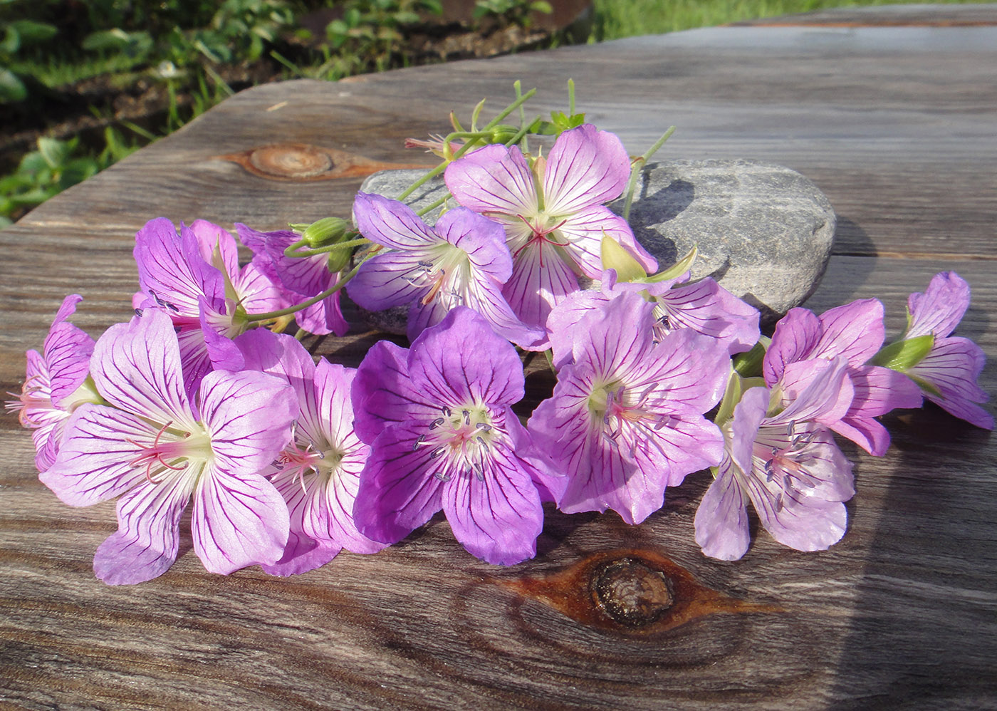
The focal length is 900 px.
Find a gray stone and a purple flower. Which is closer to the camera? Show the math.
Gray stone: at (716, 219), depth ≈ 18.2 cm
Purple flower: at (176, 457), depth ≈ 14.3 cm
Compare the depths: 14.3 < 18.2
Closer to the camera: purple flower
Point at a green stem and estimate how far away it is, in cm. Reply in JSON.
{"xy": [307, 302], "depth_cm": 15.3}
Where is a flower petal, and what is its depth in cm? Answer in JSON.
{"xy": [397, 486], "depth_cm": 13.7}
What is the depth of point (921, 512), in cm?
14.6
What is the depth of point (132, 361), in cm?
13.8
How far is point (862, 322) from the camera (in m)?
0.143
